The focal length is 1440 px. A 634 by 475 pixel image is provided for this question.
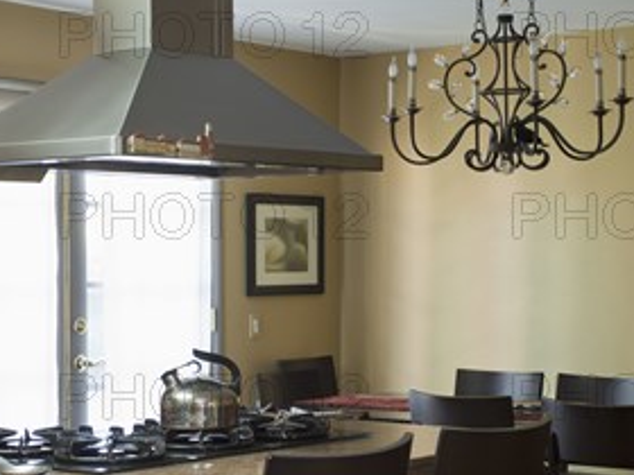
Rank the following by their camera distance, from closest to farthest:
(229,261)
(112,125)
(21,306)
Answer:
(112,125) → (21,306) → (229,261)

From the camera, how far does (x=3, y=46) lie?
20.6 feet

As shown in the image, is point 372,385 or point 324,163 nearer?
point 324,163

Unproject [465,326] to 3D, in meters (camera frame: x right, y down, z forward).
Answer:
(0.79, 0.48, 7.70)

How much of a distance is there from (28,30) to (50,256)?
1.01 metres

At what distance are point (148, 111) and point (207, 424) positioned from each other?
0.84 metres

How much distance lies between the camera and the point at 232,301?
7.41 meters

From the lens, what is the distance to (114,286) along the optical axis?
6728 mm

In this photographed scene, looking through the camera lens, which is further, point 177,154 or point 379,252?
point 379,252

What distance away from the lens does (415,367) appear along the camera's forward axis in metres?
7.89

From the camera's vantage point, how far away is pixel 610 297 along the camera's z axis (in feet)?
23.6

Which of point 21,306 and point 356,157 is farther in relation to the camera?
point 21,306

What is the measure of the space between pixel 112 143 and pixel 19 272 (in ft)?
10.3

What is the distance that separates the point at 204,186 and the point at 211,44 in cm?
339

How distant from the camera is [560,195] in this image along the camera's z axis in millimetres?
7378

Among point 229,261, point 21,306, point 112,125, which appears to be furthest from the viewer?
point 229,261

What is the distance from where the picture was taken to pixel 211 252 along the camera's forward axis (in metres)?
7.31

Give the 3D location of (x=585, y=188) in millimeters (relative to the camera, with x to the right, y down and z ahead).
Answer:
(1346, -243, 7284)

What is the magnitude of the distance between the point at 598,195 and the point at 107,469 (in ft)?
15.0

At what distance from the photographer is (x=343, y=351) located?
814cm

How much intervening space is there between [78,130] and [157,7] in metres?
0.44

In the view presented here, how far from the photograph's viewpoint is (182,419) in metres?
3.71

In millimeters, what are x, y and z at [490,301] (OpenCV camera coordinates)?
(912, 341, 7616)
